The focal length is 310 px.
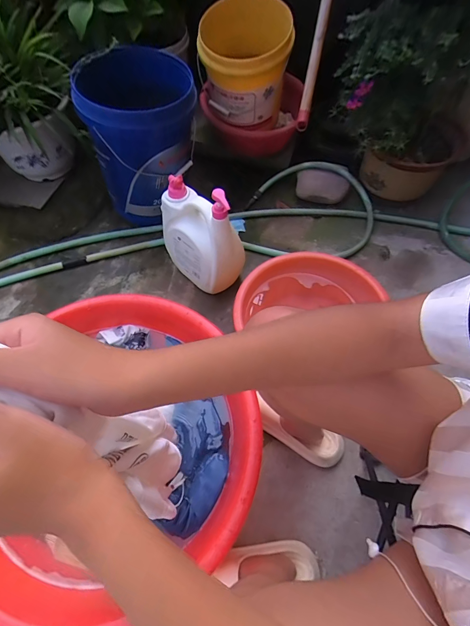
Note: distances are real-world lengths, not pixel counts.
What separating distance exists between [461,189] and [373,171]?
0.263 metres

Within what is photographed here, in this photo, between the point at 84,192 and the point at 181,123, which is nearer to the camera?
the point at 181,123

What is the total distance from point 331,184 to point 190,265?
55.4cm

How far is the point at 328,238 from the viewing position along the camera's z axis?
3.361 feet

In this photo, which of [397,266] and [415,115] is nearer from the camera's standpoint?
[415,115]

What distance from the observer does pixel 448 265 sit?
914 millimetres

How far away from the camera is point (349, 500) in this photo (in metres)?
0.635

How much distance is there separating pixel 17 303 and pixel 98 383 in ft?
2.996

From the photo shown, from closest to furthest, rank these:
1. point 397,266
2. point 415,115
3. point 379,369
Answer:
1. point 379,369
2. point 415,115
3. point 397,266

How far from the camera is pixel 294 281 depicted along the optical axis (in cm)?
83.9

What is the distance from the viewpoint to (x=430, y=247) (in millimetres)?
966

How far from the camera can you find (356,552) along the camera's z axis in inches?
23.18

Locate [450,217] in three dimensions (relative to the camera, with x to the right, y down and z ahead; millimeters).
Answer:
(641, -281, 979)

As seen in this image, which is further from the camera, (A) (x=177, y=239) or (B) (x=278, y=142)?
(B) (x=278, y=142)

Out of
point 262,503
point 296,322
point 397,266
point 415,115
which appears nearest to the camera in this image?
point 296,322

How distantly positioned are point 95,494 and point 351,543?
2.053 feet

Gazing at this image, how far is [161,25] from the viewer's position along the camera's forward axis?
3.639 ft

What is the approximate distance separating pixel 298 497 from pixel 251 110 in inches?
42.69

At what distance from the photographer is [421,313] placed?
0.822 feet

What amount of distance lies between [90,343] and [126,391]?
44 millimetres

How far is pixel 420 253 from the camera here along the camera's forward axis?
37.66 inches

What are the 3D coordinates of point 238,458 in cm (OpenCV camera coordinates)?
(0.5, 27.5, 57.9)

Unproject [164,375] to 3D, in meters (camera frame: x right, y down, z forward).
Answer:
(-0.047, 0.042, 0.203)
